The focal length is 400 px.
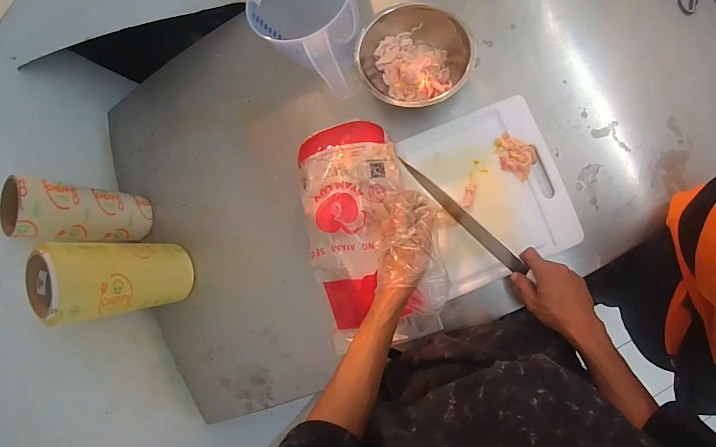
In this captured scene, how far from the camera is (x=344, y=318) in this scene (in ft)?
1.963

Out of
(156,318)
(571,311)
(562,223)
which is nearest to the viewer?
(571,311)

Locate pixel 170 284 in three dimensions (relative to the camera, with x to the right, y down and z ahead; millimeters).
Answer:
(-316, 101, 602)

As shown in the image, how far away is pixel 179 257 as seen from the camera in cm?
64.3

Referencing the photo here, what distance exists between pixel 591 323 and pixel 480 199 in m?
0.239

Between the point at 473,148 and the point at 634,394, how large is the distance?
16.17 inches

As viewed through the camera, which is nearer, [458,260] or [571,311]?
[571,311]

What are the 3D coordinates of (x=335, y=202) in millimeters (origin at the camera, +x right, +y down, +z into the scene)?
(-31, -28, 550)

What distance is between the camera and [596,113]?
1.730ft

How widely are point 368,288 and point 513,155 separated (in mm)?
290

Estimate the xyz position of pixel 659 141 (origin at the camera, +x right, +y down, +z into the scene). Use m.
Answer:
(0.487, -0.133, 0.496)

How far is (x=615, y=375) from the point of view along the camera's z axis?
0.358 meters

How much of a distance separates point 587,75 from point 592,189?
19.6 cm

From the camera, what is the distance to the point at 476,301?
56.2 cm

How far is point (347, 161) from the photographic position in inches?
22.10

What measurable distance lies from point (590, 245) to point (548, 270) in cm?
13.8

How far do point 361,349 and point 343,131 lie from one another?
33.2cm

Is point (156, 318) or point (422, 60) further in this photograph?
point (156, 318)

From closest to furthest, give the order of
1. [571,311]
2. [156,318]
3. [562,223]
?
[571,311] → [562,223] → [156,318]

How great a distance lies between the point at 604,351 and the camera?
1.239 ft

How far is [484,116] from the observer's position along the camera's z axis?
1.861ft

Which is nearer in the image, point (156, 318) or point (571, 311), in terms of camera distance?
point (571, 311)

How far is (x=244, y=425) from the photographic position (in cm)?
79.3
